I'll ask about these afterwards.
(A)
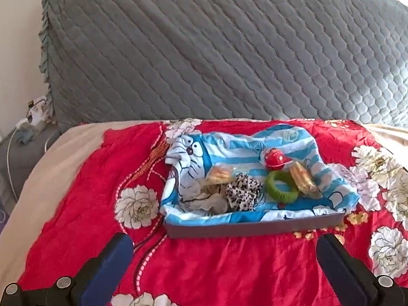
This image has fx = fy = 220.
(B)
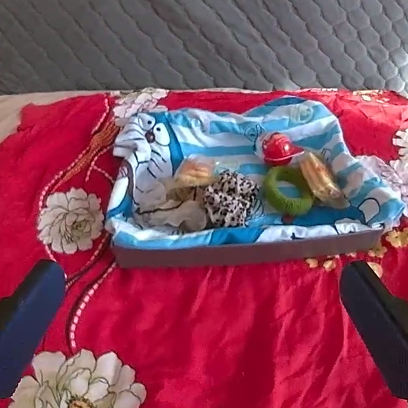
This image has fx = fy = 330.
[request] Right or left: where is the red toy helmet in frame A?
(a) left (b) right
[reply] (b) right
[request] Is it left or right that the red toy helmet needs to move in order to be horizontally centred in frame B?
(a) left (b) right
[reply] (a) left
